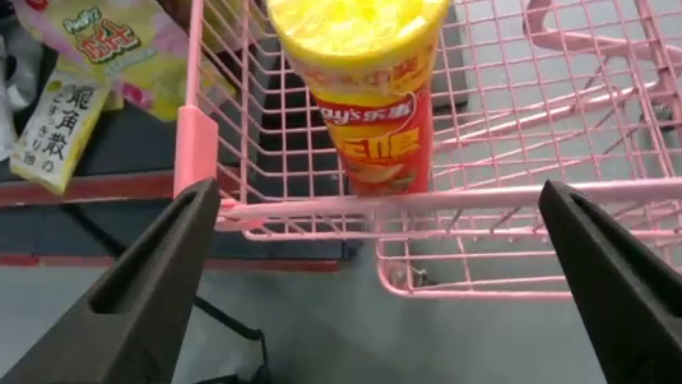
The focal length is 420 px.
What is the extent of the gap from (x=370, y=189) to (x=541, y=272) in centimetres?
66.0

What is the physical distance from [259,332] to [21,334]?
0.739 m

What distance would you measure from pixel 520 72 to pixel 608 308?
1049 mm

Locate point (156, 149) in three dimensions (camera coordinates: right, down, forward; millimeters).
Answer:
(-238, -53, 544)

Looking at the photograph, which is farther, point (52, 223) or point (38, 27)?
point (52, 223)

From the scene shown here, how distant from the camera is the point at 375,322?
2.921 ft

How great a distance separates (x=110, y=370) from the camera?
0.210ft

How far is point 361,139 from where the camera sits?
0.697 ft

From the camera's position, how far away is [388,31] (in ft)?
0.479

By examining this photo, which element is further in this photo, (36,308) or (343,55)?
(36,308)

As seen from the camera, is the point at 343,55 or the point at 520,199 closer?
the point at 343,55

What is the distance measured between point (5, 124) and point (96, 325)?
0.722m

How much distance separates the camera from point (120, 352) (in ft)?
0.220

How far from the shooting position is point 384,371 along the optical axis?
859 mm

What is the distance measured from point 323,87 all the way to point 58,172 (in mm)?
533

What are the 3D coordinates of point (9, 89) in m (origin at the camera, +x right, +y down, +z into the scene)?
(-0.488, -0.150, 0.629)

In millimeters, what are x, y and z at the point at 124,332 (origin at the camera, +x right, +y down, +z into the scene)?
(-37, 24, 70)

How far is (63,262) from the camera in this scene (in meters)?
1.092

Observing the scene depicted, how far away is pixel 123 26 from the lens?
1.375ft

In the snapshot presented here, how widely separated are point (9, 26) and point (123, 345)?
0.796m

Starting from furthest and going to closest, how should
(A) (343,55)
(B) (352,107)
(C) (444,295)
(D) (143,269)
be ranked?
(C) (444,295) → (B) (352,107) → (A) (343,55) → (D) (143,269)

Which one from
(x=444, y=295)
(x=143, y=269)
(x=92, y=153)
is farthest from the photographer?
(x=444, y=295)

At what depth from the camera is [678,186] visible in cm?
17.1
